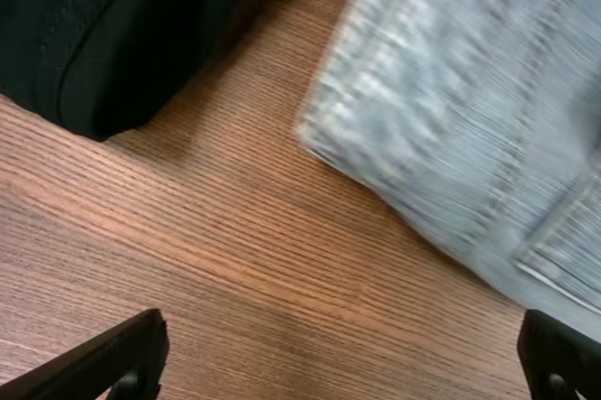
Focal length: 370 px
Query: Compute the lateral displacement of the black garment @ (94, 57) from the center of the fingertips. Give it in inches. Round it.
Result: Left 3 inches
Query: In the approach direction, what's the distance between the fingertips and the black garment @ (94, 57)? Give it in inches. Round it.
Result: 2 inches
